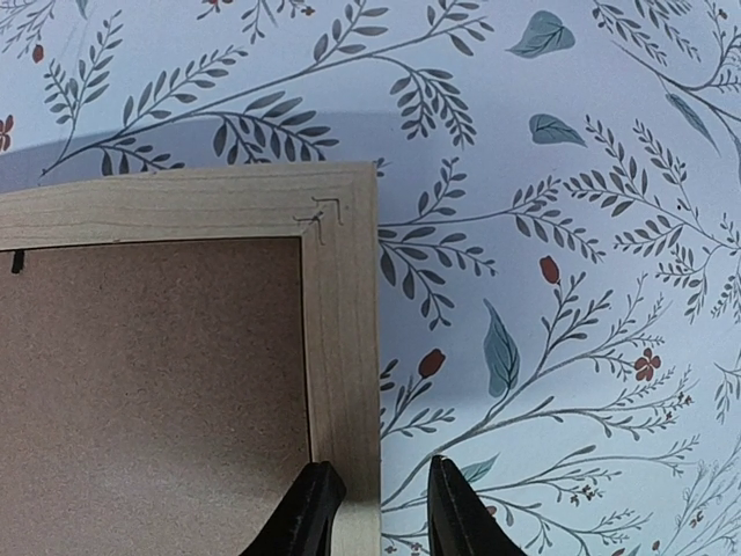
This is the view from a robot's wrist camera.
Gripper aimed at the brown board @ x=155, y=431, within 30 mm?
no
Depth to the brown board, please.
~96 mm
